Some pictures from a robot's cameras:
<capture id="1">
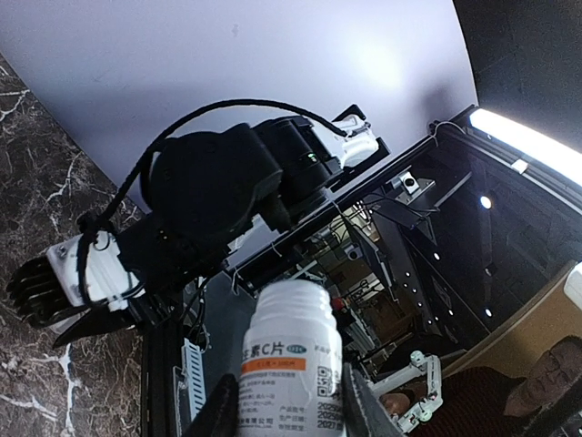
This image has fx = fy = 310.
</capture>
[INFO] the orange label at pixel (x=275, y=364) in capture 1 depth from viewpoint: 8 centimetres
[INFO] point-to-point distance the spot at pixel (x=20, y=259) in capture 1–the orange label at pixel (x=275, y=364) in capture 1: 36 centimetres
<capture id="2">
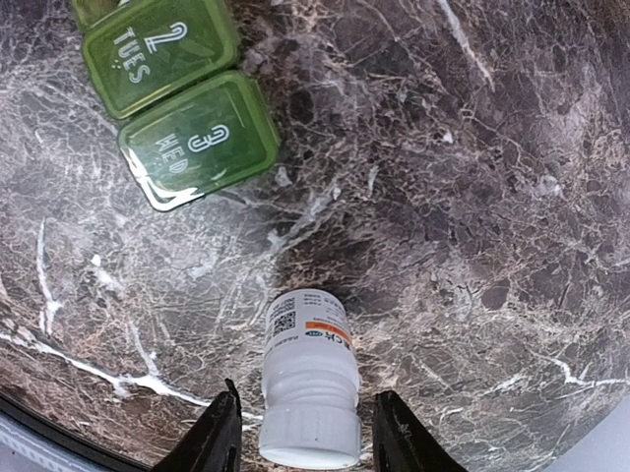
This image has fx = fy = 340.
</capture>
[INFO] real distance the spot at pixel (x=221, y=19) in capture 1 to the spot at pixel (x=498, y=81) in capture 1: 300 centimetres
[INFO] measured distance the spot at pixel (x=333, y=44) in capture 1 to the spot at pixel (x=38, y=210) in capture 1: 65 centimetres
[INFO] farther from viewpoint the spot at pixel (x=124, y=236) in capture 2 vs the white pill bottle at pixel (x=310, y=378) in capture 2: the spot at pixel (x=124, y=236) in capture 2
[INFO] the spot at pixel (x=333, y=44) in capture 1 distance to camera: 62 centimetres
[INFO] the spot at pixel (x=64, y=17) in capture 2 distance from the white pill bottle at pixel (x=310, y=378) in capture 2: 15 centimetres
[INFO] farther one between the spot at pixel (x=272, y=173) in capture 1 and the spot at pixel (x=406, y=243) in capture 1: the spot at pixel (x=406, y=243) in capture 1
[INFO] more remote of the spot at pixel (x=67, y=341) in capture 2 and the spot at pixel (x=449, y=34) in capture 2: the spot at pixel (x=67, y=341) in capture 2
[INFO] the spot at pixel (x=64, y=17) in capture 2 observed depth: 8 centimetres
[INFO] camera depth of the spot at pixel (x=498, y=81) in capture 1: 233 centimetres
